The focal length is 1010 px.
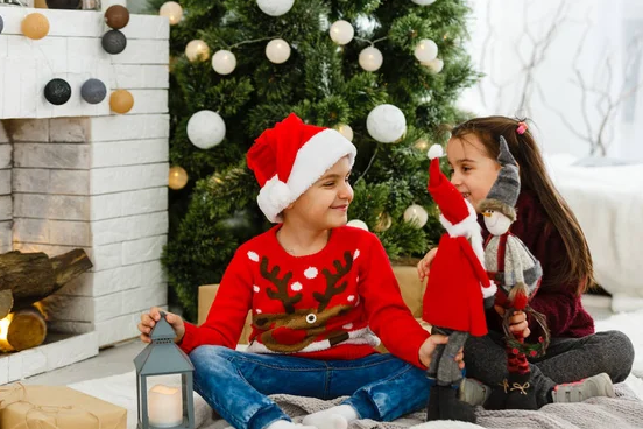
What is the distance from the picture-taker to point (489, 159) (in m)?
2.14

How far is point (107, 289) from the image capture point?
111 inches

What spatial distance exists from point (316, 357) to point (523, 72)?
3.12m

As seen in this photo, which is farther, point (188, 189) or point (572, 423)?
point (188, 189)

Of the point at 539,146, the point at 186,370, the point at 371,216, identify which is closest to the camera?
the point at 186,370

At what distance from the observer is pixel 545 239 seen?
2.11 m

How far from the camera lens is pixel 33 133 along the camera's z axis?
2801 mm

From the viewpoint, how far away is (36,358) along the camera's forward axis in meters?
2.55

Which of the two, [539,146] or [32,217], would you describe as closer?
[539,146]

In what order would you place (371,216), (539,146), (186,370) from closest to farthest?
(186,370), (539,146), (371,216)

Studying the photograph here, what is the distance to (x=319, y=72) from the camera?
2757mm

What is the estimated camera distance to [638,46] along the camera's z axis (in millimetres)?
4548

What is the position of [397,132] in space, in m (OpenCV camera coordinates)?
(0.21, -0.22, 2.71)

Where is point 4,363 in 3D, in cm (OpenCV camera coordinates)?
(-77, 36, 246)

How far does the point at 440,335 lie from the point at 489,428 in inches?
8.1

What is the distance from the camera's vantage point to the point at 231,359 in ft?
6.59

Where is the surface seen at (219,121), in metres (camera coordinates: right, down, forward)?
(-0.29, -0.26, 2.84)

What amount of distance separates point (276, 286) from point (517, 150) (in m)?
0.59

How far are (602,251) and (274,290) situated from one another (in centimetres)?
167

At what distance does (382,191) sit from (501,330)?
2.29 feet

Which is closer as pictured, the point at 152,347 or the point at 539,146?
the point at 152,347

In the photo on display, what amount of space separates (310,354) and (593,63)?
10.1ft

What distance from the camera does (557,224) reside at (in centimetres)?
211
